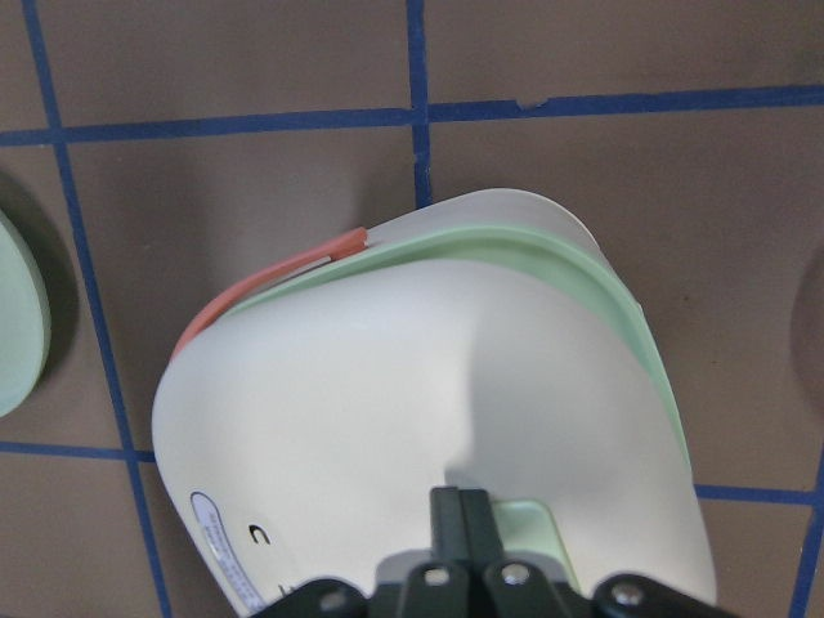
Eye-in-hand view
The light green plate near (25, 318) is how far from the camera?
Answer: I'd estimate 42.9 centimeters.
